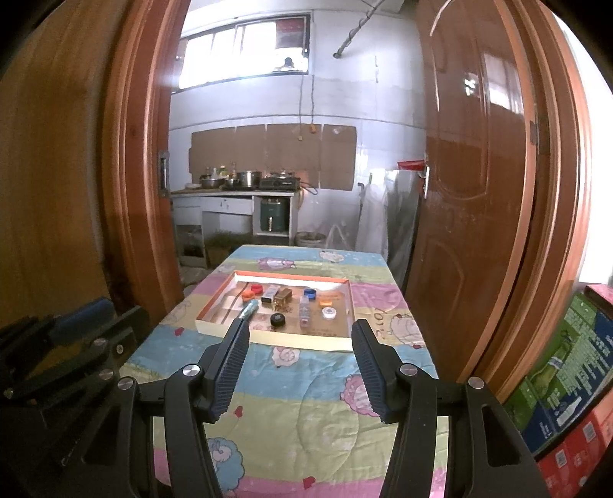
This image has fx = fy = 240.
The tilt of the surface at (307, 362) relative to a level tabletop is 0°.
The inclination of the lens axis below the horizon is 20°.
